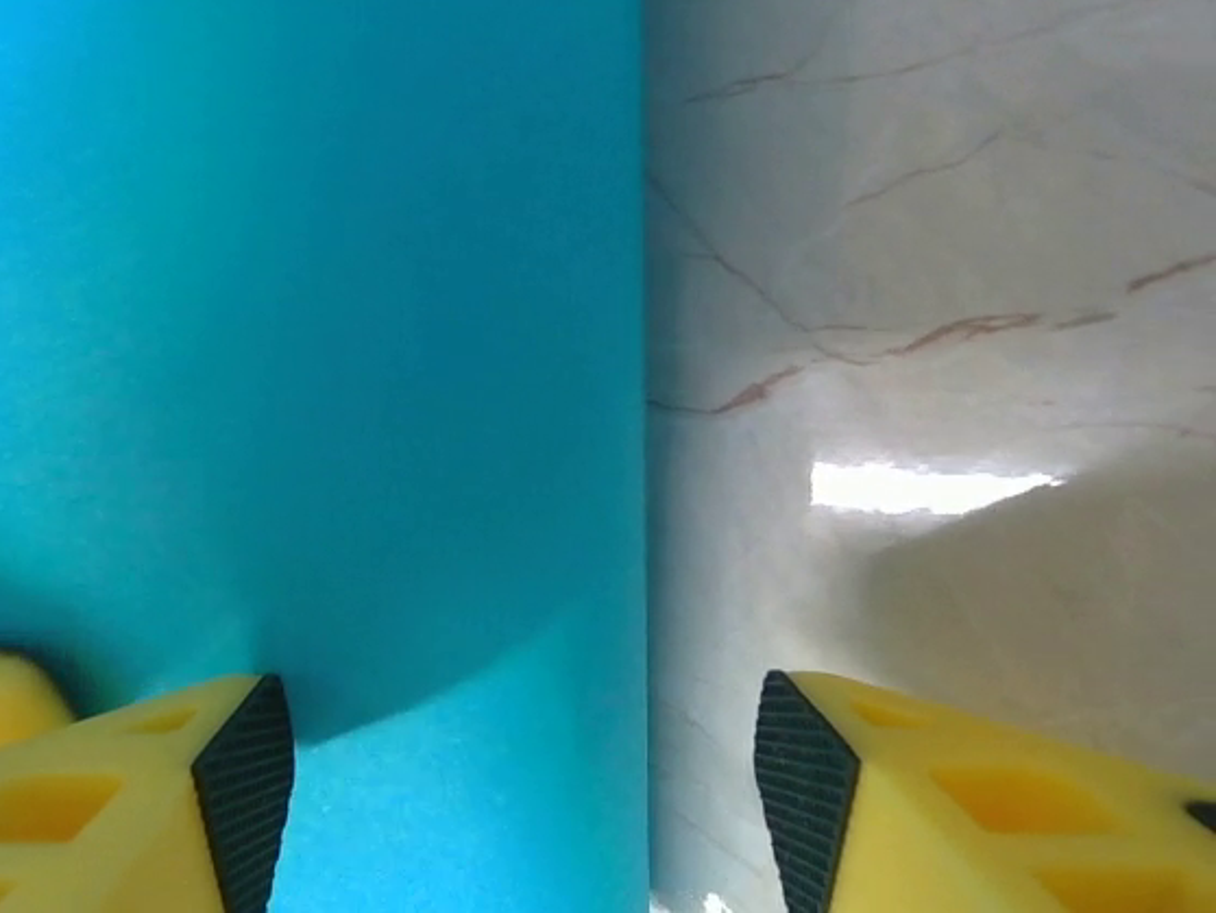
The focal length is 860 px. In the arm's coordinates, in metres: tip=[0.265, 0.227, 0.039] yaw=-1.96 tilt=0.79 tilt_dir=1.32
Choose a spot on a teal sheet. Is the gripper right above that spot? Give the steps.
Teal sheet: at (229, 177)
Spot straight below the gripper: (522, 716)
Gap right in the image ≈ -0.019 m
Gap up in the image ≈ 0.058 m
Image right, in the arm's axes = (cos(yaw), sin(yaw)) = (cos(-1.96), sin(-1.96)) = (-0.379, -0.925)
Image up, in the arm's axes = (-sin(yaw), cos(yaw)) = (0.925, -0.379)
Move = gap right × image right + gap up × image up = -0.019 × (-0.379, -0.925) + 0.058 × (0.925, -0.379) = (0.061, -0.004) m
Goal = tip + move = (0.265, 0.227) + (0.061, -0.004) = (0.326, 0.223) m
Length of the move = √(0.061² + (-0.004)²) = 0.061 m
Lined up (within 0.02 m)? 0.061 ≥ 0.02, so no
